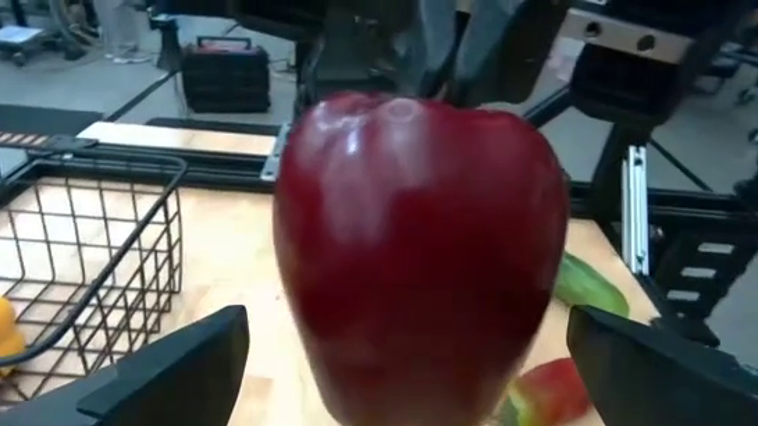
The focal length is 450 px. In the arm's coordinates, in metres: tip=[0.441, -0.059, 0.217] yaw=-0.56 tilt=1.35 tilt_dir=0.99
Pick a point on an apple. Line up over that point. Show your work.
Apple: at (422, 265)
Spot straight below the gripper: (409, 333)
Offset right in the image ≈ -0.002 m
Offset up in the image ≈ -0.012 m (as if seen from straight overhead; perspective puts the point's pixel above the landing spot)
Image right, in the arm's axes = (cos(yaw), sin(yaw)) = (cos(-0.56), sin(-0.56)) = (0.847, -0.531)
Image up, in the arm's axes = (-sin(yaw), cos(yaw)) = (0.531, 0.847)
Move = offset right * image right + offset up * image up = -0.002 * (0.847, -0.531) + (-0.012) * (0.531, 0.847) = (-0.008, -0.009) m
New position = tip + move = (0.441, -0.059) + (-0.008, -0.009) = (0.433, -0.068) m
Distance to move = sqrt((-0.008)^2 + (-0.009)^2) = 0.012 m
Lined up to begin with (within 0.02 m)? 0.012 < 0.02, so yes
